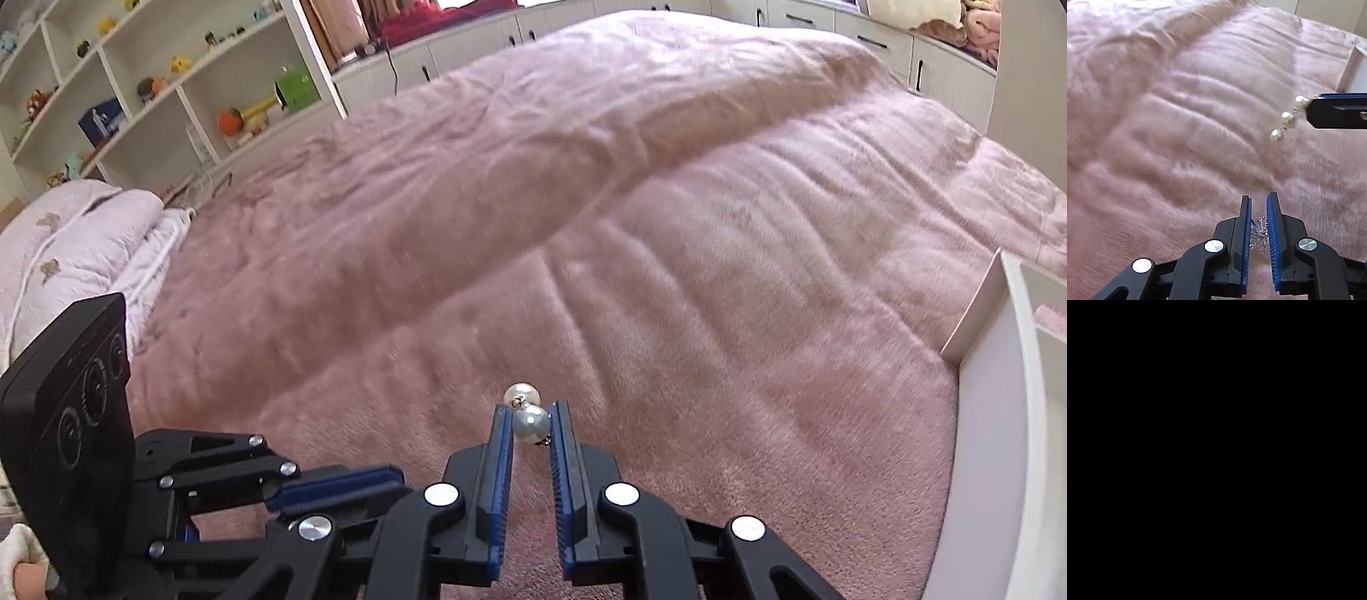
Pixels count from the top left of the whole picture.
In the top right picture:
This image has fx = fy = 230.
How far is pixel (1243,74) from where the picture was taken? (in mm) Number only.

310

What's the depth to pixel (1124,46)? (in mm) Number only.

304

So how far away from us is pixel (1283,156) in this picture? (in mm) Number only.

234

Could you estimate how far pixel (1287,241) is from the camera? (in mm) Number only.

82

